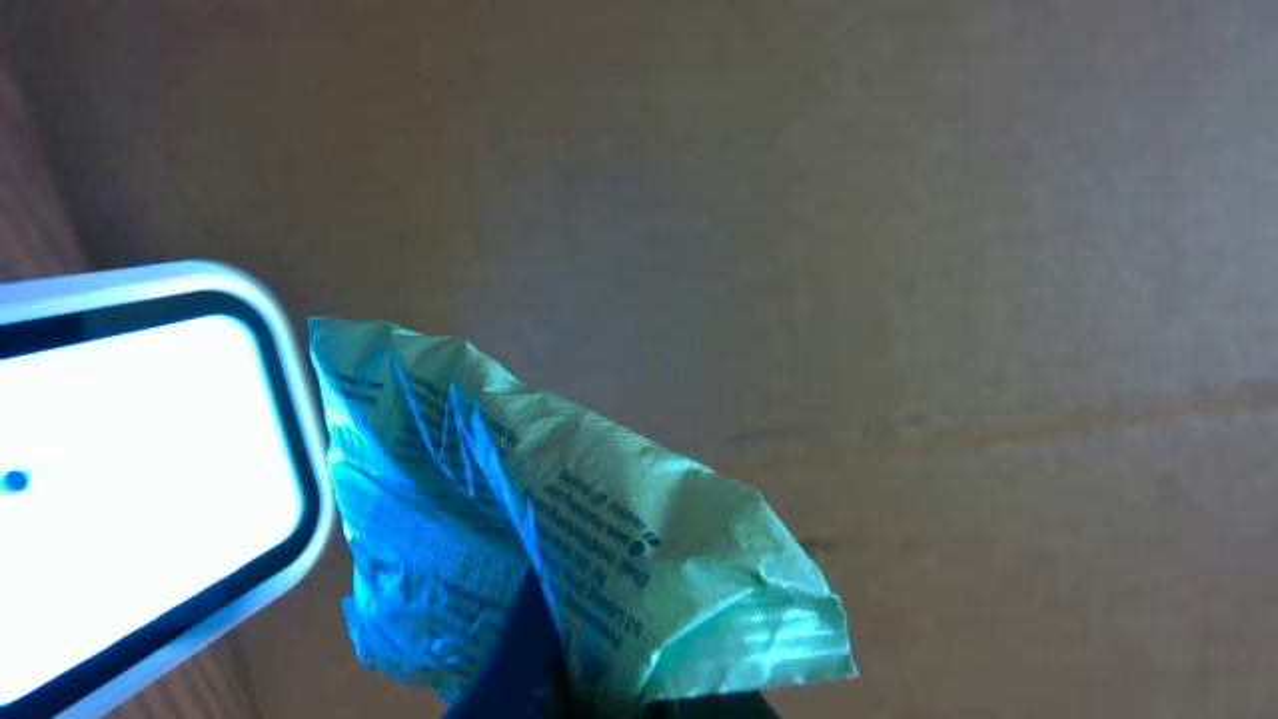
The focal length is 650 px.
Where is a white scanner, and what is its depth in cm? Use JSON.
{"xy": [138, 460], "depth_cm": 13.6}
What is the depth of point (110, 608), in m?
0.130
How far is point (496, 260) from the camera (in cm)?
22.9
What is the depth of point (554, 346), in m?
0.233
